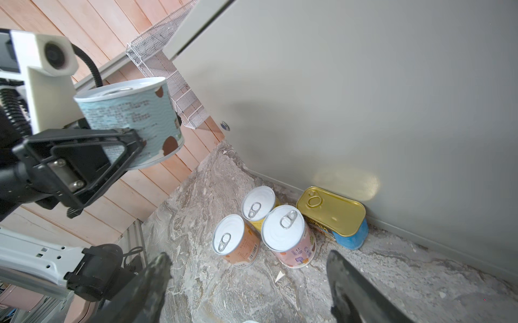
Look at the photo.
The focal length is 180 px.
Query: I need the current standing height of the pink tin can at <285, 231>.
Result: 61 mm
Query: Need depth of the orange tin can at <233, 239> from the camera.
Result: 325 mm
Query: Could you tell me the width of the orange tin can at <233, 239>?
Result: 94 mm
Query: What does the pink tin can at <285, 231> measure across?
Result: 64 mm
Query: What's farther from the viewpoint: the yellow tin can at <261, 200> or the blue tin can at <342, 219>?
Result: the yellow tin can
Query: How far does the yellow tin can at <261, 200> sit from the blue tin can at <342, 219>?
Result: 146 mm
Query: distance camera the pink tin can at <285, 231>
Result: 286 mm
